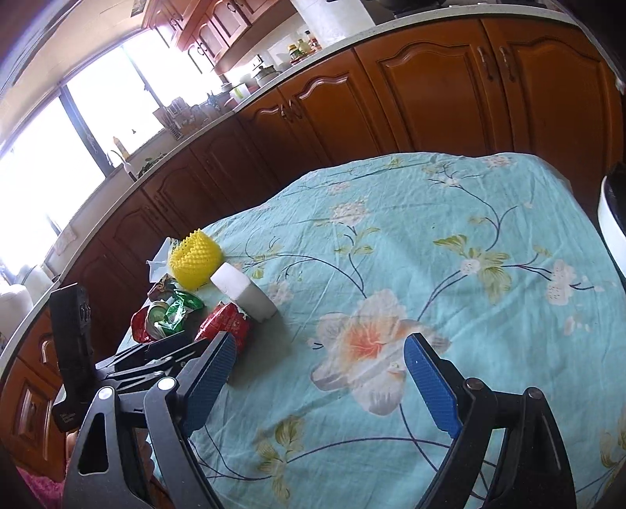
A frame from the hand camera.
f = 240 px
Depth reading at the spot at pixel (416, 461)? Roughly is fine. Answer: 0.10 m
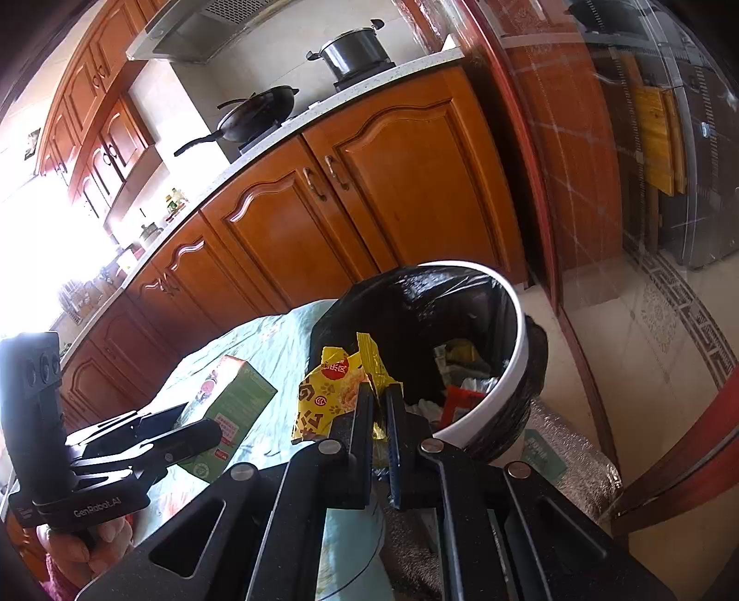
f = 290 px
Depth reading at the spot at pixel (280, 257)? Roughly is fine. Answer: 0.90 m
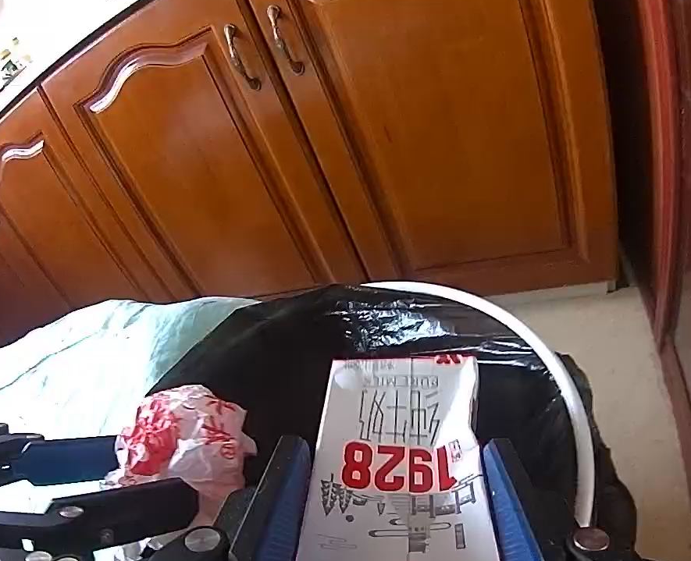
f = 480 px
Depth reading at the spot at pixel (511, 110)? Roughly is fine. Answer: 0.63 m
